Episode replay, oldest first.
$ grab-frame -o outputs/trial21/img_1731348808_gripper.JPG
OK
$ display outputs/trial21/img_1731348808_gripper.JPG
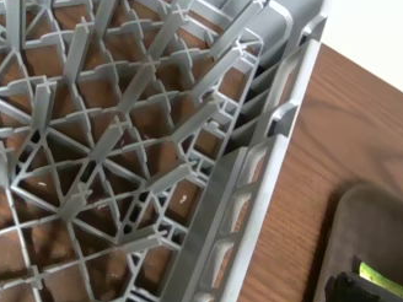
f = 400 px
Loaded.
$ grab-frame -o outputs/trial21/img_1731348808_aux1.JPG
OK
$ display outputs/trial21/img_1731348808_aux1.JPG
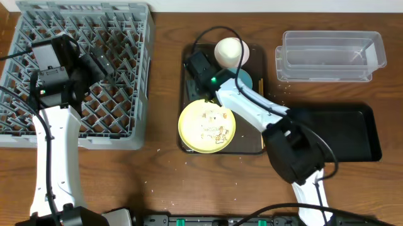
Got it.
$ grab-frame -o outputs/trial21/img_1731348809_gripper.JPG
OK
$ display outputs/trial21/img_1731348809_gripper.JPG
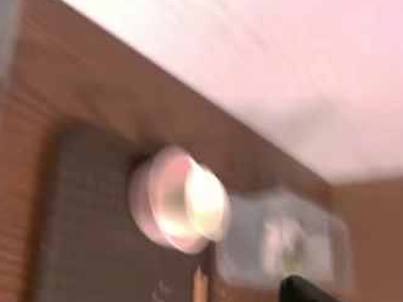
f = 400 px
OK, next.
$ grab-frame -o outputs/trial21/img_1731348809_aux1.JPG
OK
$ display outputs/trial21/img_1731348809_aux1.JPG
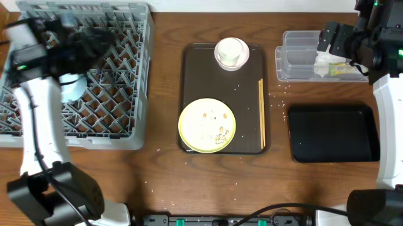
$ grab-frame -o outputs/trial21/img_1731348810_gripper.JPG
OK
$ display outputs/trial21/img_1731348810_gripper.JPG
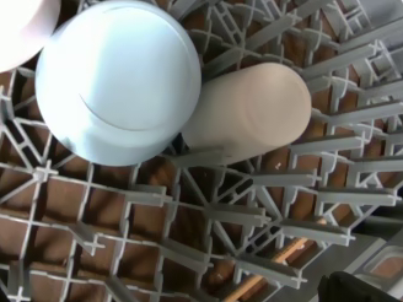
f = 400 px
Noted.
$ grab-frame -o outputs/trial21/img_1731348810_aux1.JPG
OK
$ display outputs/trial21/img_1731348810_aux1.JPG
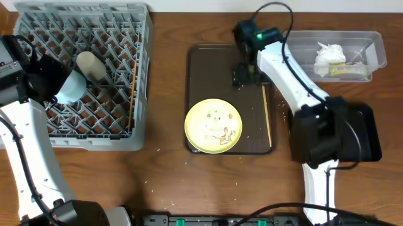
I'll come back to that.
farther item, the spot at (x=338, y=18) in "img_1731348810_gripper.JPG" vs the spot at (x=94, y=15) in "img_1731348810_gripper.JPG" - the spot at (x=338, y=18) in "img_1731348810_gripper.JPG"
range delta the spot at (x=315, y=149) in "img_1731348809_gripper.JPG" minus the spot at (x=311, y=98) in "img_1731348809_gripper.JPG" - 240 millimeters
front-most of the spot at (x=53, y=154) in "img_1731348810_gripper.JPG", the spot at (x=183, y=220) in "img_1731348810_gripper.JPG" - the spot at (x=53, y=154) in "img_1731348810_gripper.JPG"
